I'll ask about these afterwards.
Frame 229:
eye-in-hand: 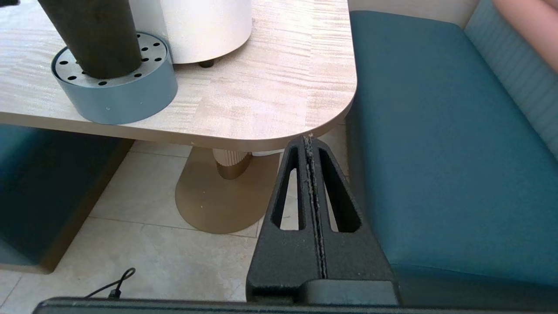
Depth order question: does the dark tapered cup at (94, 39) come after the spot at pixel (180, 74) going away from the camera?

no

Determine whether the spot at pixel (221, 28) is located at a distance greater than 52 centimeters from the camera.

no

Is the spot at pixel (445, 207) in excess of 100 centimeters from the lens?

no

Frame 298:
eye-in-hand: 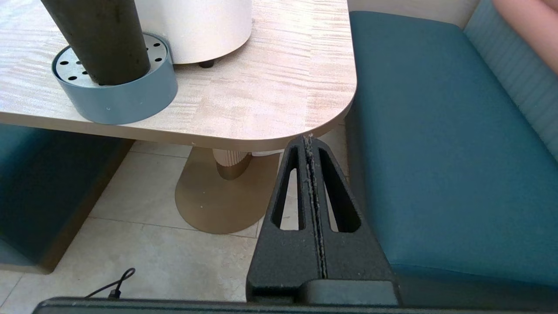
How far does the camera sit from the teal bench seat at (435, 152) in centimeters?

75.1

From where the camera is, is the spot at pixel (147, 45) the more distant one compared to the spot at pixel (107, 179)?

no

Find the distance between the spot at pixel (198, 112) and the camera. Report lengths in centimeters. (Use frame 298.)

34.7

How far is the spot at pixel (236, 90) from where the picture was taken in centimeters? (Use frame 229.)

37.2

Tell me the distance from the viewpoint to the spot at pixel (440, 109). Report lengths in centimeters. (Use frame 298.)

87.8

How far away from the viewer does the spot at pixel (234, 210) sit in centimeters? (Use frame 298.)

105.7

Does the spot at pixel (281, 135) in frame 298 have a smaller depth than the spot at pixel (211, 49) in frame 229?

yes

